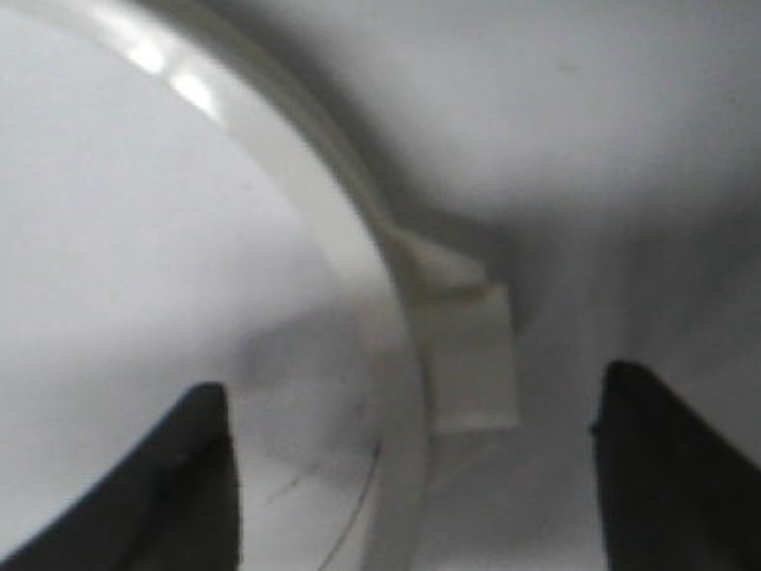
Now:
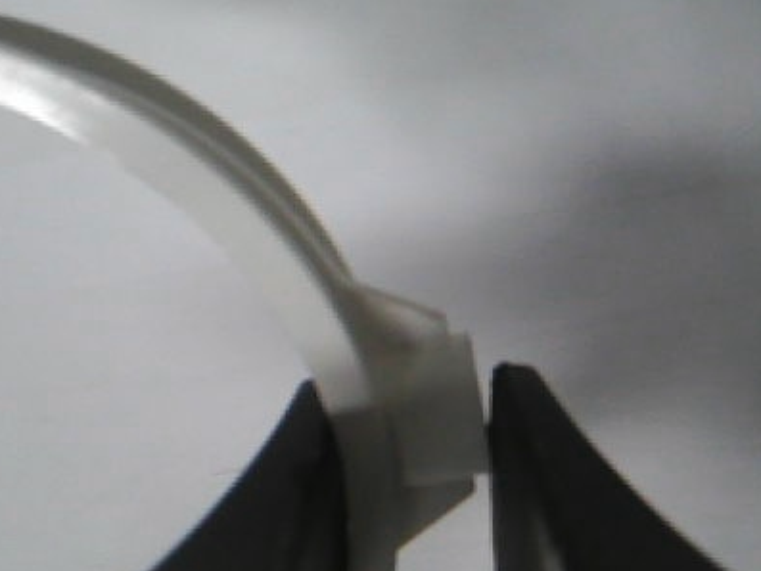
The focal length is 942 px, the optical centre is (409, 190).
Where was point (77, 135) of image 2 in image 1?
moved
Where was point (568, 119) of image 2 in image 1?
out of view
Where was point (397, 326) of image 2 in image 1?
moved
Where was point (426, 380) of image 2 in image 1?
moved
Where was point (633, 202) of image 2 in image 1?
out of view
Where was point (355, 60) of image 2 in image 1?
out of view
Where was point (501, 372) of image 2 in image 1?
on the gripper
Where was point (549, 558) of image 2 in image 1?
on the gripper
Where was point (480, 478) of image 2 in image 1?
on the gripper
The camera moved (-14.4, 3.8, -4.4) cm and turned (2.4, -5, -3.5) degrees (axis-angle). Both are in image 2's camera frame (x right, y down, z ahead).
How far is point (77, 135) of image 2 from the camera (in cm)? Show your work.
In image 1: it moved, so can't triangulate
Depth ≈ 9.9 cm
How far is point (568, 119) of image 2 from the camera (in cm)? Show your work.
In image 1: out of view, so can't triangulate
Depth ≈ 19.1 cm
